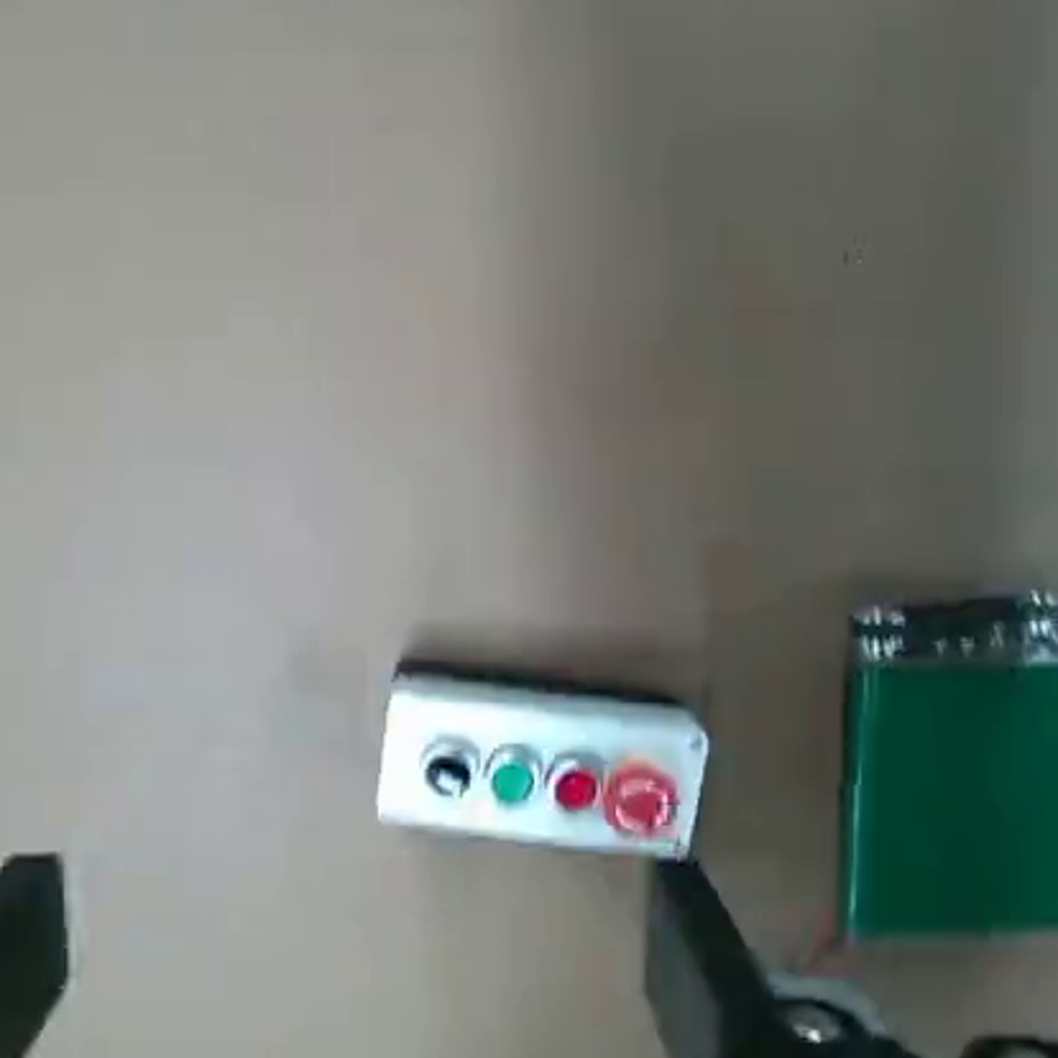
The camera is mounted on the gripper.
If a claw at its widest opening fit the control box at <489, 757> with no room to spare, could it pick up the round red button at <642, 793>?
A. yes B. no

A. yes

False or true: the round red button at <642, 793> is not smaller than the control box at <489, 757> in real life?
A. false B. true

A. false

